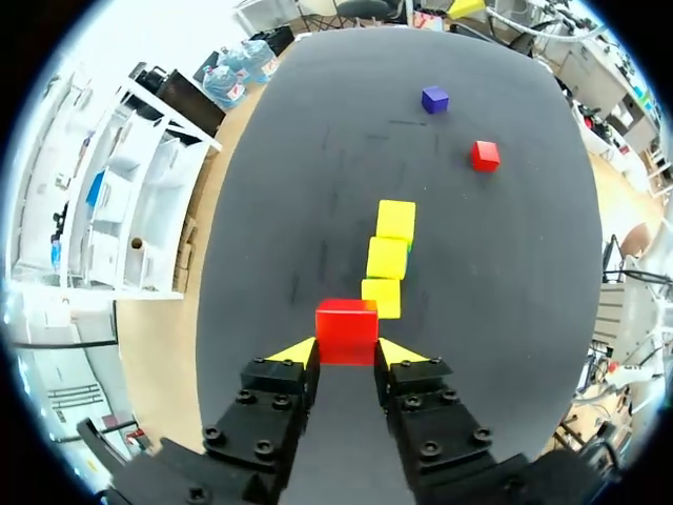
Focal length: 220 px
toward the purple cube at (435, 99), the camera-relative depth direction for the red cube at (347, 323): farther
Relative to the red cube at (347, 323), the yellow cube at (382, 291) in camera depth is farther.
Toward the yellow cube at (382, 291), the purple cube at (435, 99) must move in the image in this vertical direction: down.
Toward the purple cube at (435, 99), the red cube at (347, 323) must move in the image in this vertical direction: up.
